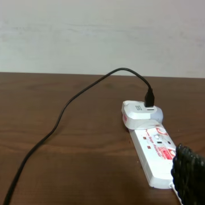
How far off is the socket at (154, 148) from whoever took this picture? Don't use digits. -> thirty-one centimetres
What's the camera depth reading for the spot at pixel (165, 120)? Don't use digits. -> forty-three centimetres
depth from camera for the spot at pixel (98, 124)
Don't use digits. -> thirty-nine centimetres
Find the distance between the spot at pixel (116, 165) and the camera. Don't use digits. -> thirty-one centimetres
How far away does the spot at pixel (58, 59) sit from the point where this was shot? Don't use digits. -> fifty-eight centimetres
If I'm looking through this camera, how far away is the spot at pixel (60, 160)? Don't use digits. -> thirty centimetres
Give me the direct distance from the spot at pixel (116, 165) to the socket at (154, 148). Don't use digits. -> seven centimetres
